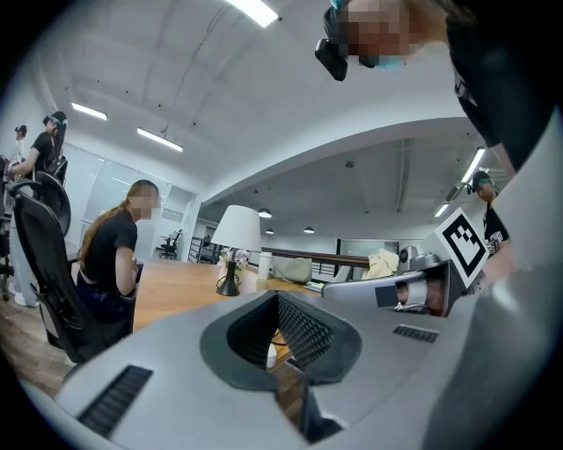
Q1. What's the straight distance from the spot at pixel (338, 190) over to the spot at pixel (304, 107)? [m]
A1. 2.62 m

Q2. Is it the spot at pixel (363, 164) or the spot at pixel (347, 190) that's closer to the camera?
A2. the spot at pixel (363, 164)

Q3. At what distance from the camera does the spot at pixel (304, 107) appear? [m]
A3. 1.74 m

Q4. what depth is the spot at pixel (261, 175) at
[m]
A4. 2.11 m

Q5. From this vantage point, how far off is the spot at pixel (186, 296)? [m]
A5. 0.36 m

